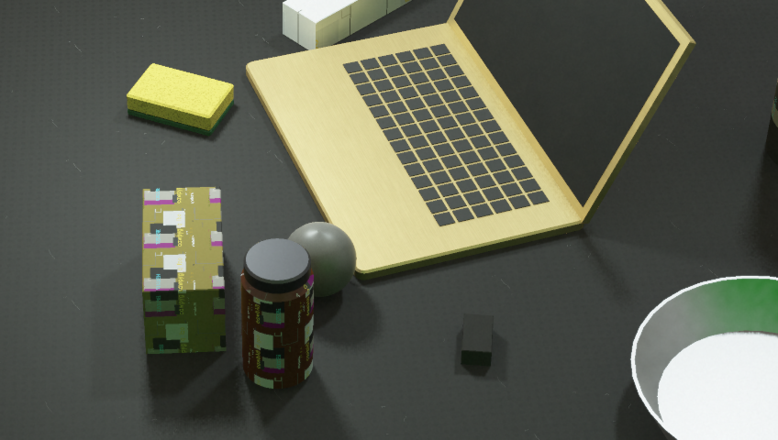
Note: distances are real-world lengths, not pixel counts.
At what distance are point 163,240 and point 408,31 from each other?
463mm

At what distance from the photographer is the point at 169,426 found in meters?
1.756

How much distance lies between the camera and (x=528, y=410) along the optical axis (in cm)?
178.3

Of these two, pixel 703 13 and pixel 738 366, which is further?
pixel 703 13

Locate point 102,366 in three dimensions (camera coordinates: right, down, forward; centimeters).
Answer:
(-24.6, 12.6, 180.7)

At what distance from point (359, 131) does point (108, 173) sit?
0.245 meters

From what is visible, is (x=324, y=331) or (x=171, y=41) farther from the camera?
(x=171, y=41)

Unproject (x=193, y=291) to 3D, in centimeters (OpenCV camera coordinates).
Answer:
(-16.5, 6.1, 177.6)

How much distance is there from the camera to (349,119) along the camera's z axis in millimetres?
2058

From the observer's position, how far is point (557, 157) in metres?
1.997

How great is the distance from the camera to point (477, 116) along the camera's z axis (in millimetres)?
2066

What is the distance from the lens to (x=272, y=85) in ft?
6.874

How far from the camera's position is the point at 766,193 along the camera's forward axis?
2010 mm

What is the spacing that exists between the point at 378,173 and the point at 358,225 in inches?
3.09

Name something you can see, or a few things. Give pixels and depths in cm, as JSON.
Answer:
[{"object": "laptop", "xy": [472, 123], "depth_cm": 205.9}, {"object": "sponge", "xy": [180, 99], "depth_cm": 205.2}]

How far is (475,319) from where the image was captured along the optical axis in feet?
6.039

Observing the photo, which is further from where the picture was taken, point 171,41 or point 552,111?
point 171,41

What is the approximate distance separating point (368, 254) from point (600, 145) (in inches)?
9.40
